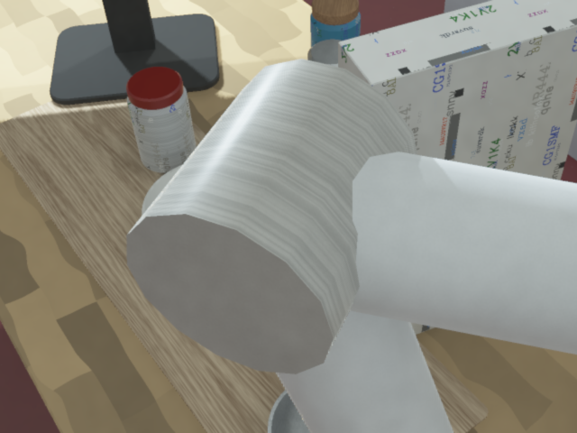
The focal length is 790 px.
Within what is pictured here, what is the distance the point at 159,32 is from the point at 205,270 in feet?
2.902

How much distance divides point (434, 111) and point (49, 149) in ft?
1.855

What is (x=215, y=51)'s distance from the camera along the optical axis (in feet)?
3.491

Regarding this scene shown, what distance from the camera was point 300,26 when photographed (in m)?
1.117

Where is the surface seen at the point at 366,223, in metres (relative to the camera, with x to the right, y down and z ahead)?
(0.027, 0.002, 0.276)

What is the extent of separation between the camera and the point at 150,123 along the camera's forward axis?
2.820ft

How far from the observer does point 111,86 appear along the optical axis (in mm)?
1023

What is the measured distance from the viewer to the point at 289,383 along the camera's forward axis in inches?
13.28

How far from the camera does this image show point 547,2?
56.7cm

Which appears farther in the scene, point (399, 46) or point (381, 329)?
point (399, 46)

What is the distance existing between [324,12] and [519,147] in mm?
384

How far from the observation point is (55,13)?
3.840ft

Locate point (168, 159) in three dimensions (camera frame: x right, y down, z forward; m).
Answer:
(-0.136, -0.065, 0.899)

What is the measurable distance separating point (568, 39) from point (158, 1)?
2.505ft

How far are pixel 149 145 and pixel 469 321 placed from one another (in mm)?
650

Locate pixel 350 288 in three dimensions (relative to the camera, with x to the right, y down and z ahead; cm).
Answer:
(2.1, 2.5, 27.6)

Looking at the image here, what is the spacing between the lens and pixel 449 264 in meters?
0.275

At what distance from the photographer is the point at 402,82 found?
0.521 m

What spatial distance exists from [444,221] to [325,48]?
60.4 centimetres
